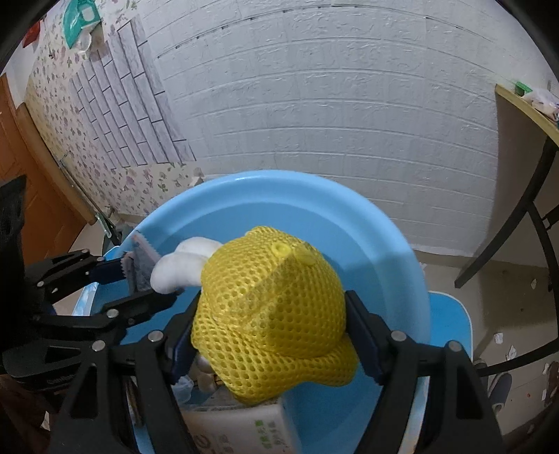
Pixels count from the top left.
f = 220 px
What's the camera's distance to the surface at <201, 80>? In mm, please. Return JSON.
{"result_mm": 434}
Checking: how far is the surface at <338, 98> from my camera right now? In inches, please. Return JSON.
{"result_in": 15.8}
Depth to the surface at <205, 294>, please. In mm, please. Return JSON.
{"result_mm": 93}
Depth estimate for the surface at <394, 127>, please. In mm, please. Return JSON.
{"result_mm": 404}
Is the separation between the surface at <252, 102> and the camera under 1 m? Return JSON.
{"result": true}
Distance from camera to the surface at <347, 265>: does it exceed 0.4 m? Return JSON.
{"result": false}
